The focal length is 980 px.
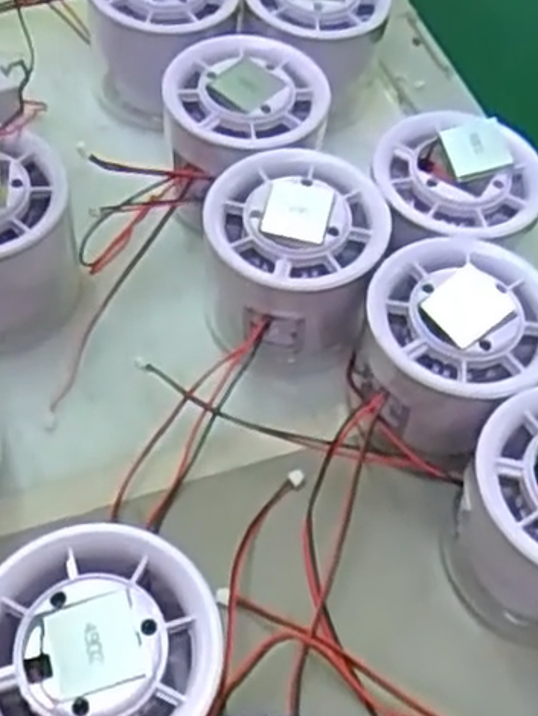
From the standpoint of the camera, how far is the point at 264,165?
0.316 m

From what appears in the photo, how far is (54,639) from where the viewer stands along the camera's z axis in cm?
22.7

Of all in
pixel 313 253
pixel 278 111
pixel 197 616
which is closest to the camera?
pixel 197 616

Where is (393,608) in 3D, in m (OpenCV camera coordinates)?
(0.036, 0.072, 0.287)

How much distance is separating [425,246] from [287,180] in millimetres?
50

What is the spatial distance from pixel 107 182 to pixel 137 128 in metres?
0.082

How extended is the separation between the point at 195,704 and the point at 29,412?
0.415 feet

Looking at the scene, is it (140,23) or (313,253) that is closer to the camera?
(313,253)

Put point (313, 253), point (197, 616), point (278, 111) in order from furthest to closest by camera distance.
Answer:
point (278, 111)
point (313, 253)
point (197, 616)

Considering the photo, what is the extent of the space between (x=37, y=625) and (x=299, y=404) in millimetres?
129

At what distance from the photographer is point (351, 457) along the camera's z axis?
294 mm

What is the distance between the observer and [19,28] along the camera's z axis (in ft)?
1.370

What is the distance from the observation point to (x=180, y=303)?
0.349 meters

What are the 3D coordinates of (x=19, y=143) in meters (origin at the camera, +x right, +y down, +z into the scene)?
(-0.081, -0.069, 0.313)

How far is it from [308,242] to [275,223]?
0.042ft

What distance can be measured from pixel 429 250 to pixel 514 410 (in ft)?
0.194

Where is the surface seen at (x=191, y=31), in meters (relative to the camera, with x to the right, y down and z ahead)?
(-0.029, -0.121, 0.356)

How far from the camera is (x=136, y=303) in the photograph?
0.346m

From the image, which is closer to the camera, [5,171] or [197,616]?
[197,616]

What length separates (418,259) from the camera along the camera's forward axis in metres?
0.297

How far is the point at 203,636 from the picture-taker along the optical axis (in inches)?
8.96

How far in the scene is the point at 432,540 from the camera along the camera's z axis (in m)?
0.301
